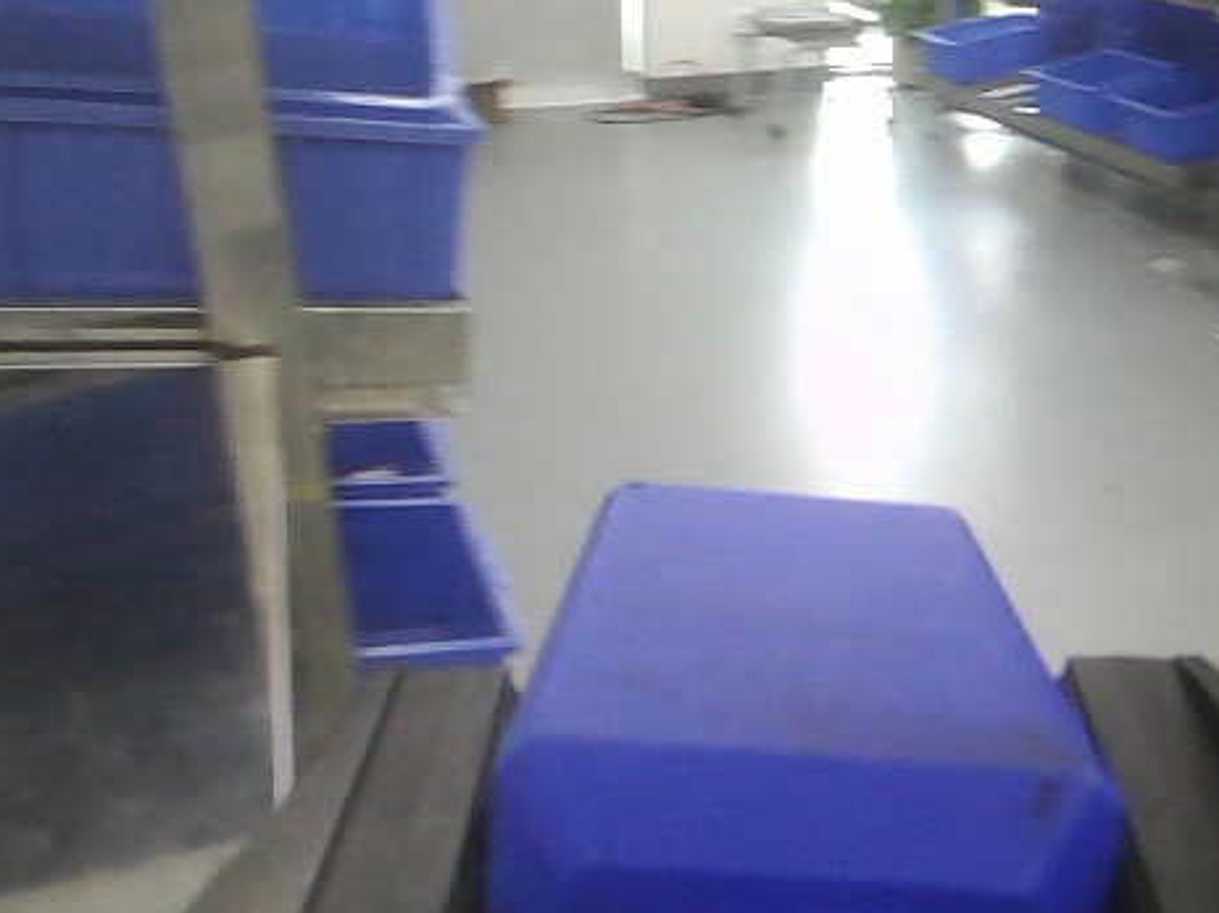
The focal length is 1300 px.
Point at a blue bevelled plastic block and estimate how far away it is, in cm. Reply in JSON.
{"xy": [801, 782], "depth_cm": 8.4}
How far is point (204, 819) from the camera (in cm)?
50.0
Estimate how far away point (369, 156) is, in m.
0.95
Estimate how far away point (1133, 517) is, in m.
2.65
